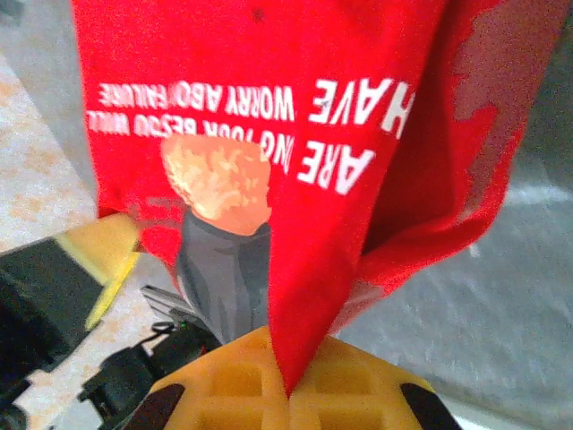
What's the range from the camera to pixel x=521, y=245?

~4 in.

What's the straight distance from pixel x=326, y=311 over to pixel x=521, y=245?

~3 in.

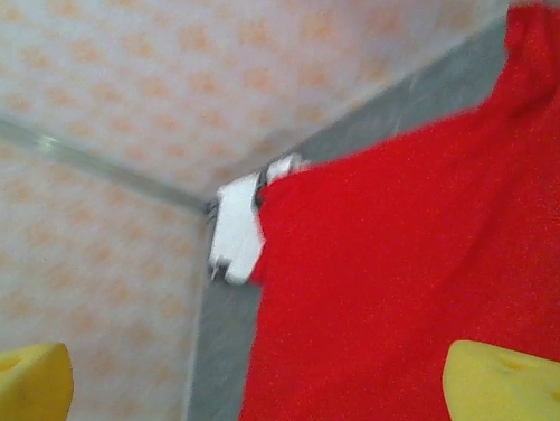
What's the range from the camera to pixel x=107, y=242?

~36 in.

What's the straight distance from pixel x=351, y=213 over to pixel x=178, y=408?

~23 in.

